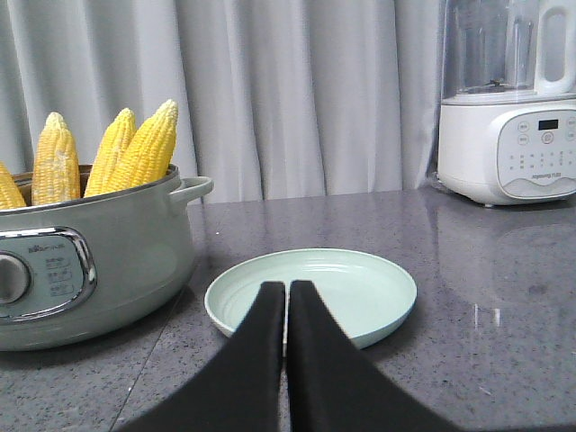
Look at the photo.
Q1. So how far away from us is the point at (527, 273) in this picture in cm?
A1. Approx. 49.1 cm

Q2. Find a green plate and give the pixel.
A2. (360, 289)

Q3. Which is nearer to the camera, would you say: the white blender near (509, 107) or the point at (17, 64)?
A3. The white blender near (509, 107)

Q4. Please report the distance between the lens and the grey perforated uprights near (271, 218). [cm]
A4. I can't find the grey perforated uprights in this picture.

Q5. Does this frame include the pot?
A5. Yep

